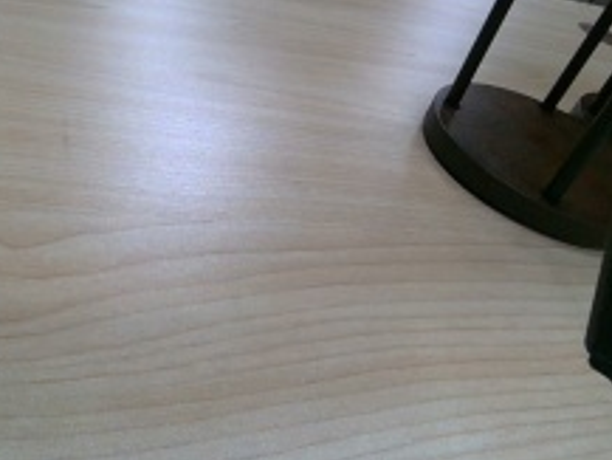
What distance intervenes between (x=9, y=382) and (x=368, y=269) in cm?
11.2

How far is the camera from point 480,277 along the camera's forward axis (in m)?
0.22

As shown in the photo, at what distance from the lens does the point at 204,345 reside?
153 mm

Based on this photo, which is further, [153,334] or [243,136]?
[243,136]

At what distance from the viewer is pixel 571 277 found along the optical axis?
236 mm

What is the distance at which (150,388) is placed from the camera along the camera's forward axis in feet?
0.46

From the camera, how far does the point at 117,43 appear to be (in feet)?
0.84

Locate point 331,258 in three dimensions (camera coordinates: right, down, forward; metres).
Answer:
(0.007, 0.009, 0.197)

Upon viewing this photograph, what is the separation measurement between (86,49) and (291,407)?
0.17 metres

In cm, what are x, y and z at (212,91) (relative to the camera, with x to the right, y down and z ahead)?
(-3.9, -5.8, 25.2)

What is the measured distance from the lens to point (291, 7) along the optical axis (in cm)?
35.7

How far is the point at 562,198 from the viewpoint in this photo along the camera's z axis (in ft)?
0.84

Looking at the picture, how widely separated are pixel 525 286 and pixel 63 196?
0.514 ft

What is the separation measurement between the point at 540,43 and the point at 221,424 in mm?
410

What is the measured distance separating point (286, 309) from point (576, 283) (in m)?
0.12

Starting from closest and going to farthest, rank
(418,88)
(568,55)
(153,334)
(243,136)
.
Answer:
(153,334), (243,136), (418,88), (568,55)

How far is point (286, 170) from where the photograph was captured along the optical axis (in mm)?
226

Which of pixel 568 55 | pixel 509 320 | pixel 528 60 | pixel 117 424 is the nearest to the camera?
pixel 117 424

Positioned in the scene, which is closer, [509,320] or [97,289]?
[97,289]

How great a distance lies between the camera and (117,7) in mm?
282

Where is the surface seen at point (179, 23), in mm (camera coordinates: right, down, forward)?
(-62, -100, 290)

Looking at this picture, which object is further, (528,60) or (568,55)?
(568,55)
